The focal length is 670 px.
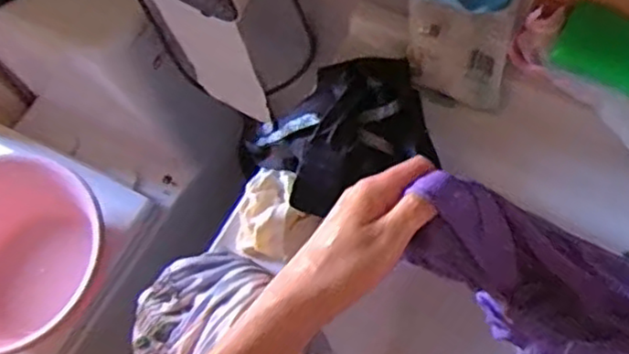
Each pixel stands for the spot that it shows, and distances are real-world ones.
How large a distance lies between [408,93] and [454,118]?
0.10 m

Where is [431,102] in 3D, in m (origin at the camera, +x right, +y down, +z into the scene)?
(0.132, -0.081, 0.745)

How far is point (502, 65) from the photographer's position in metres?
0.68

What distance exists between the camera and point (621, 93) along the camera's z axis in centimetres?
54.4

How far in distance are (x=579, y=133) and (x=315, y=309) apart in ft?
1.39

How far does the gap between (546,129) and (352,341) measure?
1.021 ft

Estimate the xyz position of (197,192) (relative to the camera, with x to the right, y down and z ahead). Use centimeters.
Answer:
(-20.8, 3.2, 129.0)

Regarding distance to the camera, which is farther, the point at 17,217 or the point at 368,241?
the point at 17,217

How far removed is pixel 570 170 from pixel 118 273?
0.81 m

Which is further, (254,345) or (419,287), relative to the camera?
(419,287)

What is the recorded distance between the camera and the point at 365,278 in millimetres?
409

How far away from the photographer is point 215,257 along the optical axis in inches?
26.78

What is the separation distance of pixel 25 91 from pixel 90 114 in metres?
0.11

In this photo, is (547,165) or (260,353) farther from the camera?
(547,165)

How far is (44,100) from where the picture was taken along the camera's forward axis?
1332 millimetres

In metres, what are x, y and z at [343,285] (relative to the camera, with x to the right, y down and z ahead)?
(0.018, 0.066, 0.404)

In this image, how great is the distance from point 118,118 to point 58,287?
341 mm

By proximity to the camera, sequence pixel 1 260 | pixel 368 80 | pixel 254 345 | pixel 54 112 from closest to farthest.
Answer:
pixel 254 345
pixel 368 80
pixel 1 260
pixel 54 112

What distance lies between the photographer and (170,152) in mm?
1405

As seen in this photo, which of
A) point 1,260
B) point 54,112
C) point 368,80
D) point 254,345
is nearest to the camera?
point 254,345

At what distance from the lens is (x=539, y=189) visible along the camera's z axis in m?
0.72

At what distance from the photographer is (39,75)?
4.143ft

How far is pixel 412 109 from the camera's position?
0.66 m
